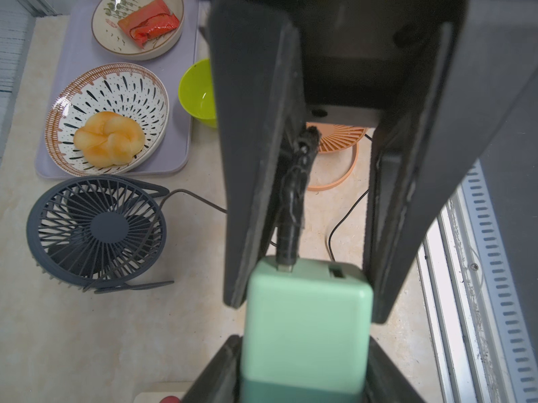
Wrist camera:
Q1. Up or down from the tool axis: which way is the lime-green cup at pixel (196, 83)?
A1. Up.

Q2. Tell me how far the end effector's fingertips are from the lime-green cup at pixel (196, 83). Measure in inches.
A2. Approximately 16 inches.

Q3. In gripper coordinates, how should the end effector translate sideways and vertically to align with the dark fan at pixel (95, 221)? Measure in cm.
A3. Left: 23 centimetres and down: 4 centimetres.

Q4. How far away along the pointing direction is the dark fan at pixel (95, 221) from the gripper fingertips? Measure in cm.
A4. Approximately 17 centimetres.

